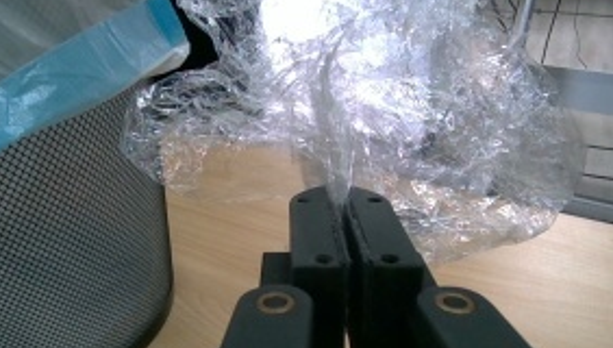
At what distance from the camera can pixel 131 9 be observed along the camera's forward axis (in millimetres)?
230

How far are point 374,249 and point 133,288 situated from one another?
0.275 meters

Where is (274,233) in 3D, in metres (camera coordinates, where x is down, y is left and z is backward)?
(0.059, 0.031, -0.465)

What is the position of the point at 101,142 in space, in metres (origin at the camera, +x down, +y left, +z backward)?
(-0.017, 0.111, -0.254)

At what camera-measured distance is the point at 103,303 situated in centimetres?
29.5

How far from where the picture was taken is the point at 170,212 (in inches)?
19.79

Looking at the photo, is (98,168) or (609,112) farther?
(609,112)

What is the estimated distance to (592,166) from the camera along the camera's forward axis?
6.089ft

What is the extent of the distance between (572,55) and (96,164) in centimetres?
221.3

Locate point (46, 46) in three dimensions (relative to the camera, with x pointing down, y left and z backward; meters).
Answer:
(-0.052, 0.107, -0.194)

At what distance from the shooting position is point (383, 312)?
0.255 ft

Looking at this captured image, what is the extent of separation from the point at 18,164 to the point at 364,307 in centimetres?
20.9

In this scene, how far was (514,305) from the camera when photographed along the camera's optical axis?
37.3cm

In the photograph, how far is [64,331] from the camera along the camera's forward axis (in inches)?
11.20

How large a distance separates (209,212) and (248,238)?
6.7 cm

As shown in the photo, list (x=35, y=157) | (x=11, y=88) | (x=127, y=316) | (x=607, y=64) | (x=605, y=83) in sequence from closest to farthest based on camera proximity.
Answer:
(x=11, y=88)
(x=35, y=157)
(x=127, y=316)
(x=605, y=83)
(x=607, y=64)

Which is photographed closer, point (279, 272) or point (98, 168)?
point (279, 272)

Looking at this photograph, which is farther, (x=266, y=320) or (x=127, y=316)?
(x=127, y=316)

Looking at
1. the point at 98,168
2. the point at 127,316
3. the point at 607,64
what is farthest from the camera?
the point at 607,64

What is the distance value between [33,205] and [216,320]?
6.90 inches

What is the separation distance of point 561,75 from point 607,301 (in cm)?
151.1

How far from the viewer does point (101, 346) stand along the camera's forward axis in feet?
1.008

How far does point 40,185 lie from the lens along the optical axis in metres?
0.235
